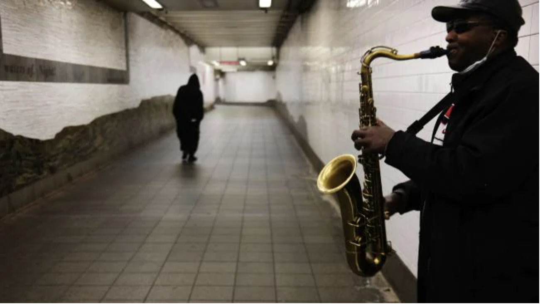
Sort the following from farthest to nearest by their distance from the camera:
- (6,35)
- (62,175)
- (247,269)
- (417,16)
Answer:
(62,175) → (6,35) → (247,269) → (417,16)

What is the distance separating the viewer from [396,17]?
129 inches

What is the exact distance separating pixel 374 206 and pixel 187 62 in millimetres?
15577

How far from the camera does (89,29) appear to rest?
7.20 metres

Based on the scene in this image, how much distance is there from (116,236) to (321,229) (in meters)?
2.17

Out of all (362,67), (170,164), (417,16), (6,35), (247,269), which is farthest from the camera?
(170,164)

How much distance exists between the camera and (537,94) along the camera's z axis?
4.02 ft

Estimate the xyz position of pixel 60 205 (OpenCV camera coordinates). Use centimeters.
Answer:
(-268, 69, 541)

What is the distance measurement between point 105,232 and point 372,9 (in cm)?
352

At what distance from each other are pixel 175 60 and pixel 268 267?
11.9 meters

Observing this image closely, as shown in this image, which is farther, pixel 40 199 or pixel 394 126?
pixel 40 199

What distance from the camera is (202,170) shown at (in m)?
7.71

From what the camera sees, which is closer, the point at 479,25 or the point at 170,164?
the point at 479,25

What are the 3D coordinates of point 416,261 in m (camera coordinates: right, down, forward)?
(0.99, 0.74, 2.88)

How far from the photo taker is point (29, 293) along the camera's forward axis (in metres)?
3.20

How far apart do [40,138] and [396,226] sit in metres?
4.73

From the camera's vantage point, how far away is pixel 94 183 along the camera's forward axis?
660 cm

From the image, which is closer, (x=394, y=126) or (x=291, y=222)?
(x=394, y=126)

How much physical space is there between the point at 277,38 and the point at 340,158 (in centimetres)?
1510

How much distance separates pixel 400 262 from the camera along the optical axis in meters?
3.21

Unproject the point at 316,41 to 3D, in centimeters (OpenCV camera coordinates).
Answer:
(86, -204, 784)

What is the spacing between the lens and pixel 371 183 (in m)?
1.88

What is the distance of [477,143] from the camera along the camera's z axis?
49.5 inches
